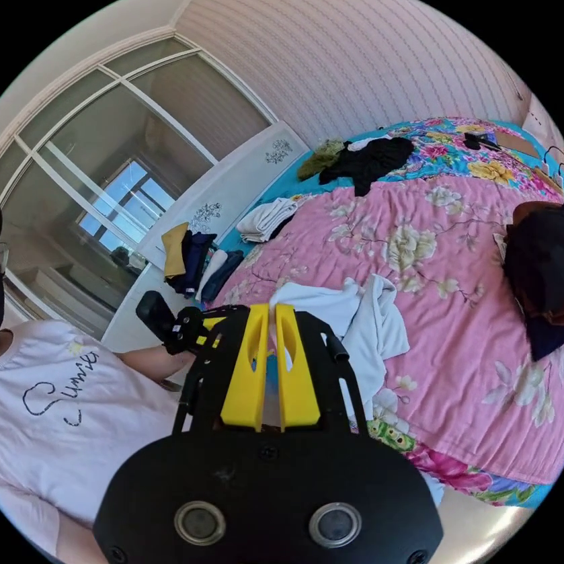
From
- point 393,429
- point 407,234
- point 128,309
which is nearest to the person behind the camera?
point 393,429

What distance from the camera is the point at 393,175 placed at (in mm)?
831

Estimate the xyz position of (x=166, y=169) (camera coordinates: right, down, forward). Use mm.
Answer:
(-1046, -1090, 1416)

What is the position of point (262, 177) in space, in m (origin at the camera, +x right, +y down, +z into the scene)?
(-0.181, -1.075, 1.791)

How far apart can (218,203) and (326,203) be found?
1035 mm

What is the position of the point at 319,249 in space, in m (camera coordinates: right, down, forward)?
(0.159, -0.137, 0.792)

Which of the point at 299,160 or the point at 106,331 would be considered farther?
the point at 299,160

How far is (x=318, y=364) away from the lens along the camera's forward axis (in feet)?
0.25

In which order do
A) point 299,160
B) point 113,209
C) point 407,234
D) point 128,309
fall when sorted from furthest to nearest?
point 299,160
point 128,309
point 113,209
point 407,234

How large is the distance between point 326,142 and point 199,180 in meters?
1.16

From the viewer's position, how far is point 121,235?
117.7 cm

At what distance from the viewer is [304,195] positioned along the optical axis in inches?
49.95

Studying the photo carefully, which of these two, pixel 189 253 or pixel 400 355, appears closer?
pixel 400 355

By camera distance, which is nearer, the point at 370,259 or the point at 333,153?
the point at 370,259

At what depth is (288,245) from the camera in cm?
94.6

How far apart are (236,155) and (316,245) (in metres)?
1.48

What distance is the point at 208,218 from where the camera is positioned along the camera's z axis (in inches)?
60.76

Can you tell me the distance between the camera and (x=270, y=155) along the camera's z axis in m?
1.82

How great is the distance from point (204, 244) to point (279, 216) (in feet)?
1.56

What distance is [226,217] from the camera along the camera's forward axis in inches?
64.18

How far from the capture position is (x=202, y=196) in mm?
1504

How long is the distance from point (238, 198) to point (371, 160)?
1.18 meters

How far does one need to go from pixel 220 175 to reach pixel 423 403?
6.466 ft
